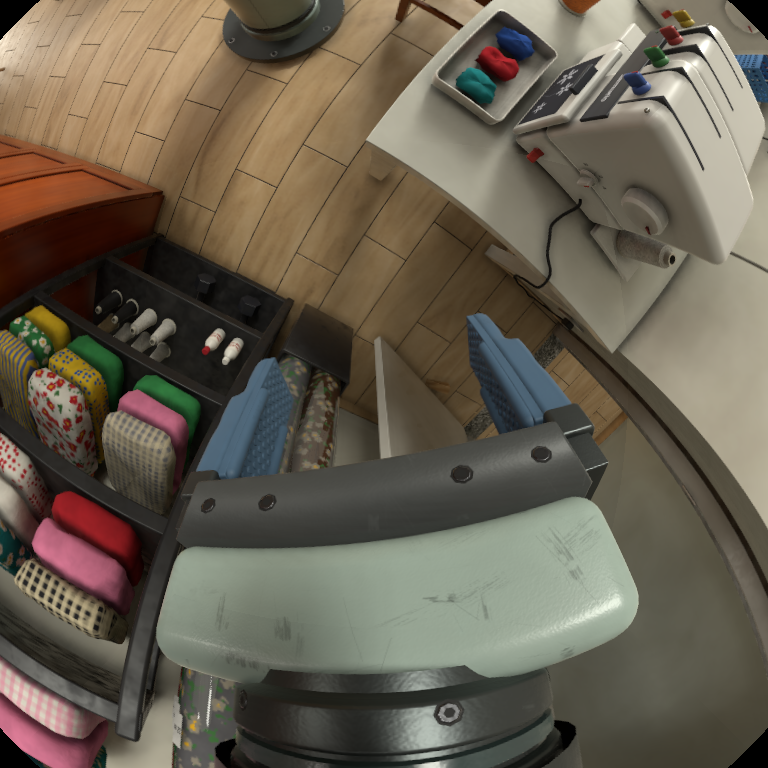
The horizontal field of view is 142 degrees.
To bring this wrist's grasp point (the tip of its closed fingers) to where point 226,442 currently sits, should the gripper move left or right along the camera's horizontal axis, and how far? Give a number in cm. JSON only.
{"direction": "left", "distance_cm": 5.1}

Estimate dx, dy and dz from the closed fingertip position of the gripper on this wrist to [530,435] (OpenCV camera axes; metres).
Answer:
(0.038, 0.023, -0.089)

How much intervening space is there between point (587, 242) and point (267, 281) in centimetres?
116.9

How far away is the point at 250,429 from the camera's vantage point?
0.350ft

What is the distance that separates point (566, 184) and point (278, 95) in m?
1.112

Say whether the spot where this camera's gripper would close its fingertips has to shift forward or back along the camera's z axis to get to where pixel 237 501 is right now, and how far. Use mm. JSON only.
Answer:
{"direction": "back", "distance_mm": 88}

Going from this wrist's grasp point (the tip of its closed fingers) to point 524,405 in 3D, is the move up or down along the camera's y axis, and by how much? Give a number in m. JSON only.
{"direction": "down", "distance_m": 0.018}

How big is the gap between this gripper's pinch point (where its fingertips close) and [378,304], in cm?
119.3

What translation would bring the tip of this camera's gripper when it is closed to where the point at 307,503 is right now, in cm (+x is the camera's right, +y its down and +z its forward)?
(-1.1, 3.7, -9.1)

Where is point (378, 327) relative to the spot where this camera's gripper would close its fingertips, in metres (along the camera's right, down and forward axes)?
(-0.019, -0.238, 1.209)

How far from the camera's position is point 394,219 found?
1.095 meters

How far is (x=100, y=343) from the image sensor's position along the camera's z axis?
0.527m

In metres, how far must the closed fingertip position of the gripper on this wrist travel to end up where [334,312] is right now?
1.213

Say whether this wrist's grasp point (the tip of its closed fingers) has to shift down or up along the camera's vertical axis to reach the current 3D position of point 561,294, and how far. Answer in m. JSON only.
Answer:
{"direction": "up", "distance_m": 0.152}

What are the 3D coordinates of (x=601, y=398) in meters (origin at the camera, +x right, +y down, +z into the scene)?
(1.425, 0.095, 1.691)

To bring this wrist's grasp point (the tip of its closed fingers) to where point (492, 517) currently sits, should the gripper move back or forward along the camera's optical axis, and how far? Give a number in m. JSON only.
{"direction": "back", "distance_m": 0.101}

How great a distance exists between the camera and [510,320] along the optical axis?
1366 millimetres

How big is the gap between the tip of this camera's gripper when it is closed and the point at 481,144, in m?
0.420

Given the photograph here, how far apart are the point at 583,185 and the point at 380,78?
103.5 centimetres

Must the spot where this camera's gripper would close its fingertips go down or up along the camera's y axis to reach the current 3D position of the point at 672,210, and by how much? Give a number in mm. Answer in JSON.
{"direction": "up", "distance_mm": 168}
